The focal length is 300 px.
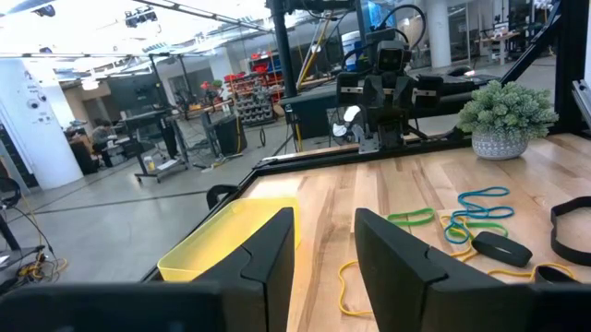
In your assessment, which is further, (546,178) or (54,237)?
(54,237)

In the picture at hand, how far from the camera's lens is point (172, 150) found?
3734 mm

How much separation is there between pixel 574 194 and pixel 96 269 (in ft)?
7.738

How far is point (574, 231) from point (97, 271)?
91.37 inches

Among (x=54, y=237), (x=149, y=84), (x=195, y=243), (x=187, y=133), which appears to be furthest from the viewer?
(x=187, y=133)

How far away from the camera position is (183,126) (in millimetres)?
4014

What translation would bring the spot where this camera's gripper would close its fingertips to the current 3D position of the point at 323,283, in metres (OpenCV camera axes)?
(0.015, 0.096, 0.189)

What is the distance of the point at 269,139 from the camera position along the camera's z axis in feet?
11.886

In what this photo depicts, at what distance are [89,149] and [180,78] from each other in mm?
1590

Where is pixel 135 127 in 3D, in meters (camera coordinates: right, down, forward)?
(-1.937, -0.491, 3.536)

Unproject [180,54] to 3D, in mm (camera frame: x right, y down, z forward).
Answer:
(-1546, -1502, 3910)

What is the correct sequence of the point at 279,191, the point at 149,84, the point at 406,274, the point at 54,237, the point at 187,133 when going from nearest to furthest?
1. the point at 406,274
2. the point at 279,191
3. the point at 54,237
4. the point at 149,84
5. the point at 187,133

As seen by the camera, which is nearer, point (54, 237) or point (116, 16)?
point (54, 237)

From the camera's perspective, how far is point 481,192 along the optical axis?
0.371 m

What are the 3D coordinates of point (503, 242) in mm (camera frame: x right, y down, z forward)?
(192, 68, 276)

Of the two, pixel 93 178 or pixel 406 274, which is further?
pixel 93 178

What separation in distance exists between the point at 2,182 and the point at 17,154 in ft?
2.960

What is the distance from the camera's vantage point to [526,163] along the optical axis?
402mm

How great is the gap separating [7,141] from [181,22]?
2485mm

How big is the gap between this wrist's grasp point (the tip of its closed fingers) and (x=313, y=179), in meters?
0.406

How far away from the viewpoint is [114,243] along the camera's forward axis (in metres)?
2.173

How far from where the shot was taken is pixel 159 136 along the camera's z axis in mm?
3747

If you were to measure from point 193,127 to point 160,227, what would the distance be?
1935 millimetres

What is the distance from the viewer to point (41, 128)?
3.676 metres

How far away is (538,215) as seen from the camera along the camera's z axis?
0.312 meters

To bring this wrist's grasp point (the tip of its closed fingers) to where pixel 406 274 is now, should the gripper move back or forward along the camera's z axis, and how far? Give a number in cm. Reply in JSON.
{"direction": "back", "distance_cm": 4.4}

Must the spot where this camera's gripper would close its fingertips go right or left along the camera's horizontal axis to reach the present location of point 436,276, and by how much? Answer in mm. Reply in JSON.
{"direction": "right", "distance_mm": 18}
